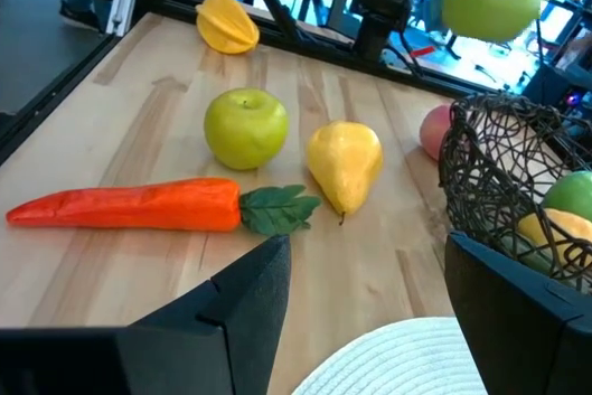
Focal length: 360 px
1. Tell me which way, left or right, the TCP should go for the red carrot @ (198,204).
left
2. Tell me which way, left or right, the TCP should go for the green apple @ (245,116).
left
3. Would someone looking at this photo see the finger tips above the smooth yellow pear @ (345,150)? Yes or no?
no
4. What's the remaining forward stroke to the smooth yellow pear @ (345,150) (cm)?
about 23.9 cm
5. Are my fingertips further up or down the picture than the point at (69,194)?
down
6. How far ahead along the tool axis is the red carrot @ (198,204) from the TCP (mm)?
about 148 mm
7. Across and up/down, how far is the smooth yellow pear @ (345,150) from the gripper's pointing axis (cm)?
0.9 cm left, 2.5 cm down
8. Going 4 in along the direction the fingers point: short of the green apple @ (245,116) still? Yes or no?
yes
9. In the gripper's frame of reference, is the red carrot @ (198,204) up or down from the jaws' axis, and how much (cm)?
4.3 cm down
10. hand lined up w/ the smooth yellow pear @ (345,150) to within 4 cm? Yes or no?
yes
